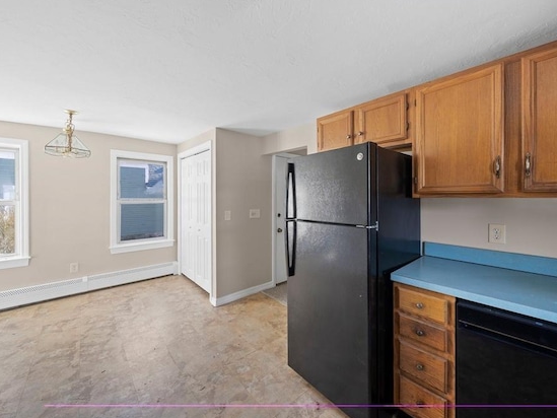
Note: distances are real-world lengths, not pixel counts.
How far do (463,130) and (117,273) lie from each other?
455cm

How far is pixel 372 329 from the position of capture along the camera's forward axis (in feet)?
4.67

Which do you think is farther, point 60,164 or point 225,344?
point 60,164

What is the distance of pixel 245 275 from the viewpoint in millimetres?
3467

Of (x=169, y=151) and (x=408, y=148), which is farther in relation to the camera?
(x=169, y=151)

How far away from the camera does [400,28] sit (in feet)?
4.11

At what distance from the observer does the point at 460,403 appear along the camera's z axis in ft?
4.09

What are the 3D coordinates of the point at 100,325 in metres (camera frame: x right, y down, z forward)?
(-1.93, 1.27, 2.75)

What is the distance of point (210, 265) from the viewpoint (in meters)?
3.34

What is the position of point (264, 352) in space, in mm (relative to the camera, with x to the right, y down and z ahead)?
(-123, 1316, 2245)

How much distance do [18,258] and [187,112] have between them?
2.81 metres

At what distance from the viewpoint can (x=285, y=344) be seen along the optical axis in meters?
2.36

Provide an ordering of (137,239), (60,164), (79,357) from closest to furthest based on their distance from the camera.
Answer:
(79,357)
(60,164)
(137,239)

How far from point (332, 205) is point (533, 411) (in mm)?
1326

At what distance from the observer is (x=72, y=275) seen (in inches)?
138

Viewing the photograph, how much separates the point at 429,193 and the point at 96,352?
309 cm

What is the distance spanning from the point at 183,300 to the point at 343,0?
11.6 feet

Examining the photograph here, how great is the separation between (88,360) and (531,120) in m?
3.59

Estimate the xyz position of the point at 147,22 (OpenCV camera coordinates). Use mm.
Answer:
(-663, -948, 1282)

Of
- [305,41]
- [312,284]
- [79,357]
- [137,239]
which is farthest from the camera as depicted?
[137,239]

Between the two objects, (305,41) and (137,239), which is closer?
(305,41)

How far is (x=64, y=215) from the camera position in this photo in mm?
3442

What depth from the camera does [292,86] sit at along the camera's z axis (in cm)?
195
